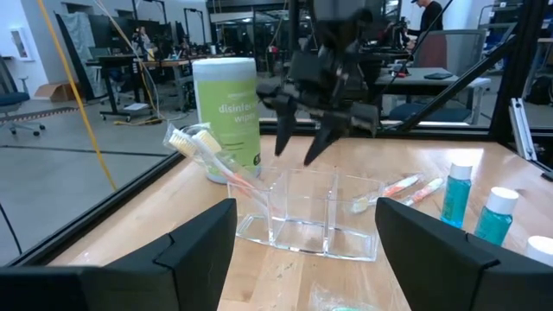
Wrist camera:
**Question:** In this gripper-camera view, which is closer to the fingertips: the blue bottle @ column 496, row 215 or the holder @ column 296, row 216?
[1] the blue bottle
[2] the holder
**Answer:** [1]

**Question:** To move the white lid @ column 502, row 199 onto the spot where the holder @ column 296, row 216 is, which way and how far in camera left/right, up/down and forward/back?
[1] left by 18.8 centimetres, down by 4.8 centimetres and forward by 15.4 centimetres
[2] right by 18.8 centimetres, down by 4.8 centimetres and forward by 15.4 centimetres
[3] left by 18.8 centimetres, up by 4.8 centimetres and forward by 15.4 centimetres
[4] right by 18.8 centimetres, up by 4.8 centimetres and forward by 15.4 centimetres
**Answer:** [1]

